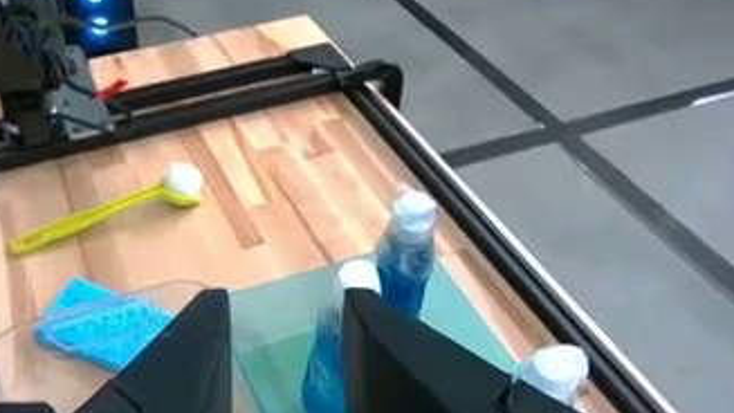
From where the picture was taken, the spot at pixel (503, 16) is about 2.9 metres away.
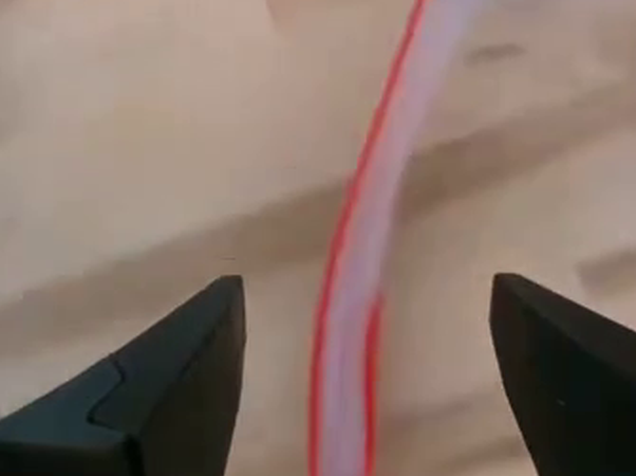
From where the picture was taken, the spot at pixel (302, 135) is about 0.2 metres away.
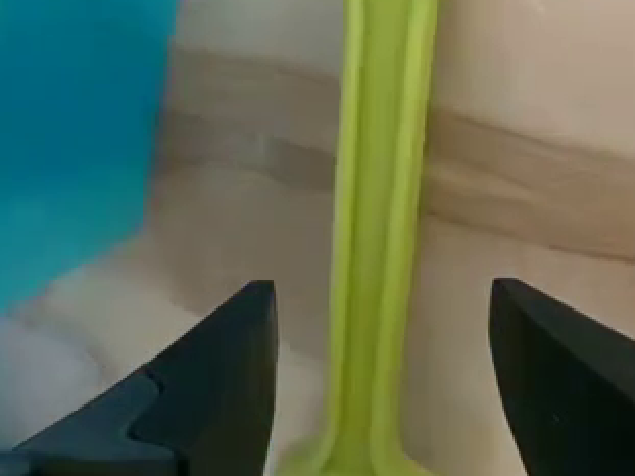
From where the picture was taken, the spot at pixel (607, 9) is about 0.1 metres away.
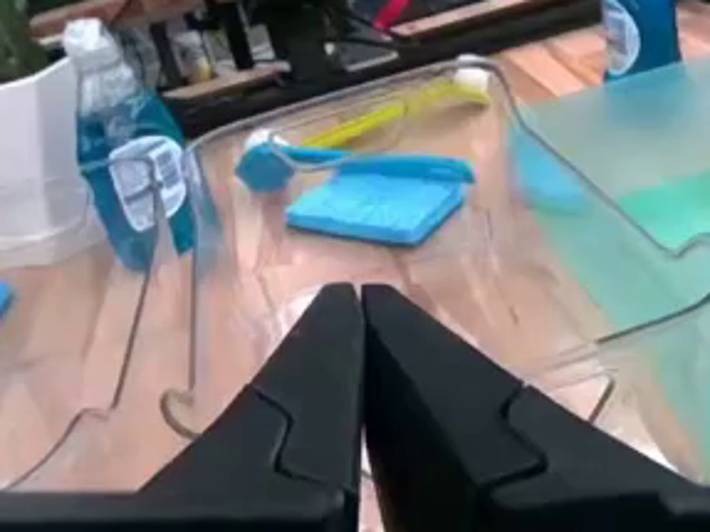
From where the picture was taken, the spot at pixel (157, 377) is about 0.4 metres away.
